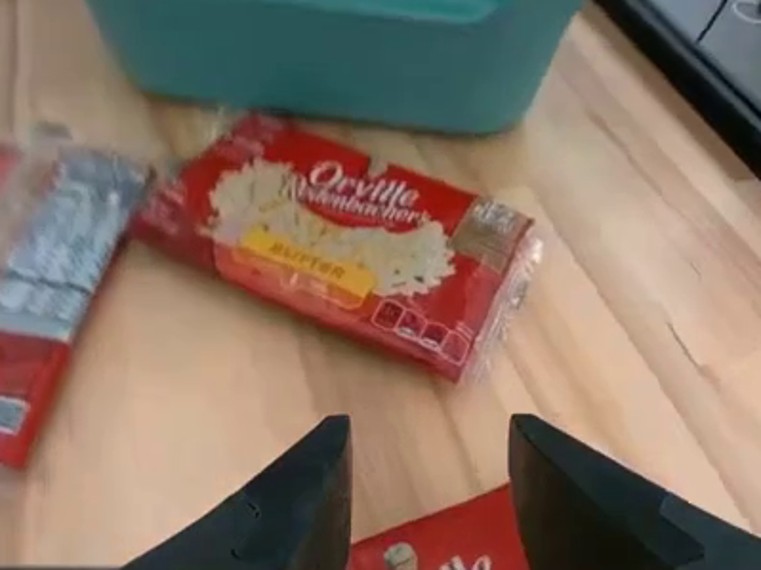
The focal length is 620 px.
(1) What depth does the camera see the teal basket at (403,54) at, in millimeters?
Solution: Around 292 mm
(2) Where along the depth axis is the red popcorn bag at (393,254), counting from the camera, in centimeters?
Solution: Around 27.4 cm
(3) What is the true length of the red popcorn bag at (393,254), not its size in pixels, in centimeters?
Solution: Around 17.1 cm
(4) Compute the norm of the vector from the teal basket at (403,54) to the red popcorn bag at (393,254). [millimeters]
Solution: Around 99 mm
